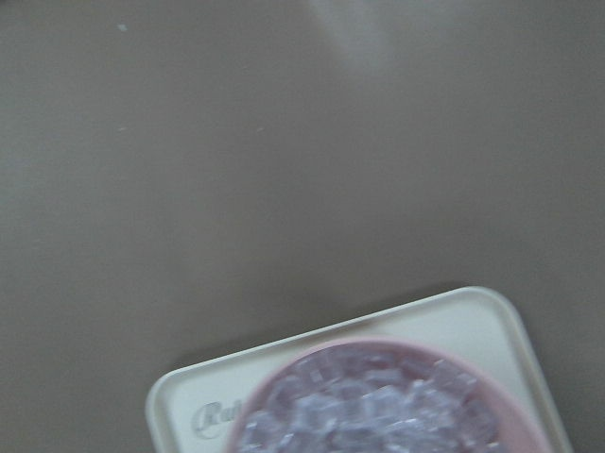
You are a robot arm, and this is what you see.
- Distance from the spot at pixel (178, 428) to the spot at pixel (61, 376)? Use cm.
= 12.4
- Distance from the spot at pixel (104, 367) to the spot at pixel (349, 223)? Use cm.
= 25.7
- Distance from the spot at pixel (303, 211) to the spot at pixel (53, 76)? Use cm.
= 27.5
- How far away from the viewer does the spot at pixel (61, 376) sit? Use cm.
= 40.1
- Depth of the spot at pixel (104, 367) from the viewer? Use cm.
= 39.8
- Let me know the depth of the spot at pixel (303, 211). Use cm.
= 38.5
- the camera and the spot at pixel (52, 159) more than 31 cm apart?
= Yes.
